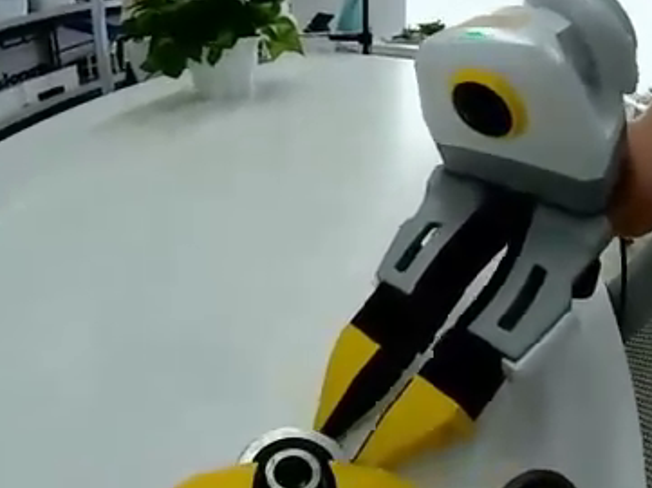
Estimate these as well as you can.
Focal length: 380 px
Point (x=392, y=147) is it farther from camera than point (x=497, y=192)?
Yes.

What depth would a depth sensor at the camera report for point (x=324, y=306)?
Its depth is about 8.4 inches.

Distance of point (x=432, y=107) from the lens?
Roughly 5.2 inches.

Give me the direct distance from point (x=497, y=192) to point (x=324, y=306).
That's roughly 4.5 inches.

What depth does the camera see point (x=136, y=58) at?
It's about 43.9 inches away.

Give the 3D distance separating point (x=365, y=123) and point (x=432, y=107).
It's about 17.0 inches.

